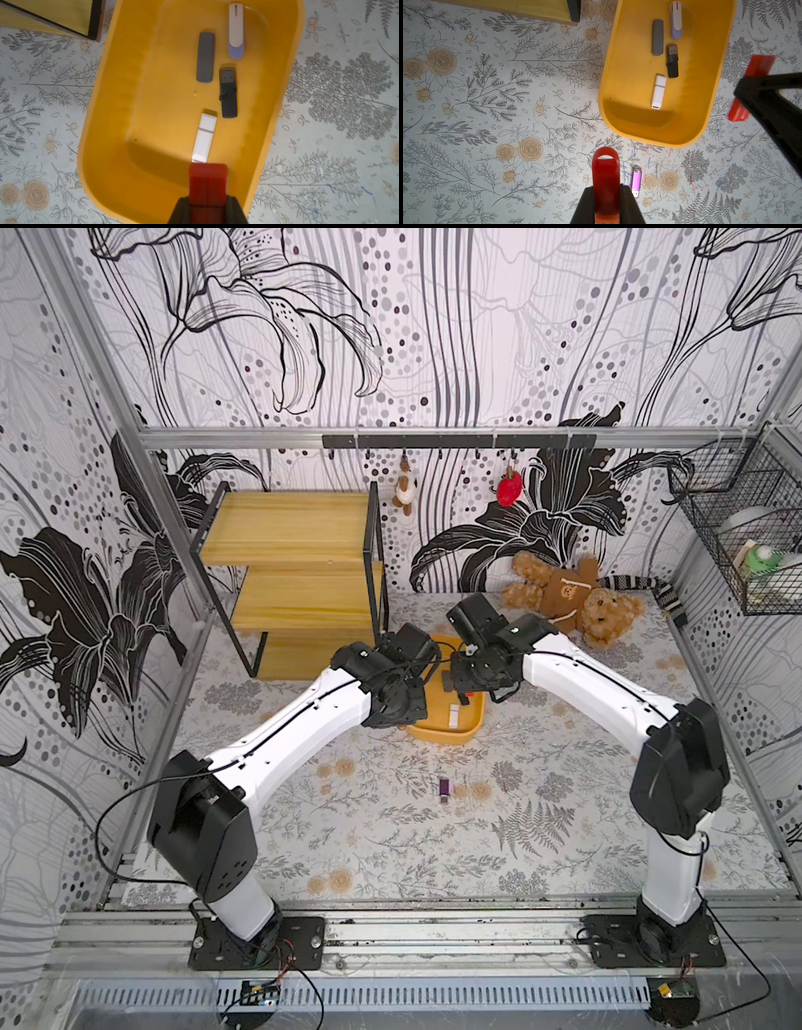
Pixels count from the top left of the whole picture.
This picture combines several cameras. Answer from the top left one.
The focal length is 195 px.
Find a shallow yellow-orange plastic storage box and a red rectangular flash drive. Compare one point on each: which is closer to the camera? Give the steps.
Shallow yellow-orange plastic storage box: at (100, 115), depth ≈ 19.5 cm
Red rectangular flash drive: at (207, 181), depth ≈ 8.3 cm
Comparison: 8.3 < 19.5
Answer: red rectangular flash drive
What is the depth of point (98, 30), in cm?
25.2
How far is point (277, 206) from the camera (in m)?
0.227
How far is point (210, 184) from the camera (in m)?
0.083
